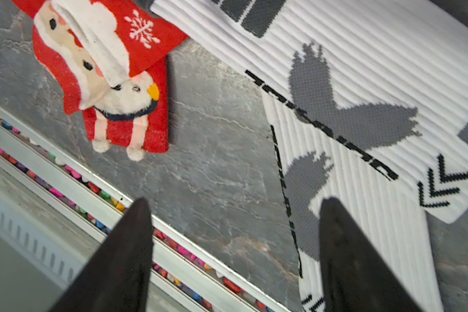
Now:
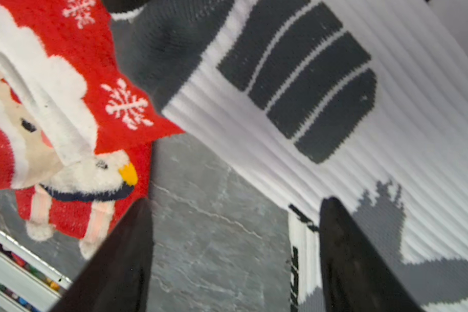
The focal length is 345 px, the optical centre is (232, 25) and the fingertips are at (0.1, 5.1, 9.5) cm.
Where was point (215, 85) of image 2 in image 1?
out of view
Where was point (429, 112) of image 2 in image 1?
out of view
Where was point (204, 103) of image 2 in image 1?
[176, 0]
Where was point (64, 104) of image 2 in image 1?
[105, 38]
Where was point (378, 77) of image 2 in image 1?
out of view
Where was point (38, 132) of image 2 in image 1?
[94, 68]
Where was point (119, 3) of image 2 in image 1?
out of view
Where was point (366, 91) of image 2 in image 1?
out of view
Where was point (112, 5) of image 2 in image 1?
out of view
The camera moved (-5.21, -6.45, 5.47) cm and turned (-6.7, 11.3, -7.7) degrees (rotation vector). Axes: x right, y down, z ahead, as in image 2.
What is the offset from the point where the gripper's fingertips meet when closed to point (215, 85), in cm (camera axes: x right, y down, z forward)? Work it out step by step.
In image 1: out of view, so can't triangulate
Depth ≈ 11.4 cm
Right of the camera = (x - centre x) · depth / focal length = (215 - 232) · 11.4 / 345 = -0.6 cm
Down from the camera = (y - centre y) · depth / focal length = (85 - 25) · 11.4 / 345 = 2.0 cm
From the fingertips = (right, down, depth) - fingertips = (-0.6, 2.0, 11.4) - (0.1, 5.1, 9.5) = (-0.7, -3.1, 1.9) cm
Between the fingers? no
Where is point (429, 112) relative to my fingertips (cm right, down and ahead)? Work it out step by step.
In image 1: out of view, so can't triangulate
Depth ≈ 12.9 cm
Right of the camera ≈ 7.4 cm
Down from the camera ≈ 3.1 cm
From the fingertips = (right, down, depth) - fingertips = (7.4, 3.1, 12.9) - (0.1, 5.1, 9.5) = (7.3, -2.0, 3.4) cm
Between the fingers? no
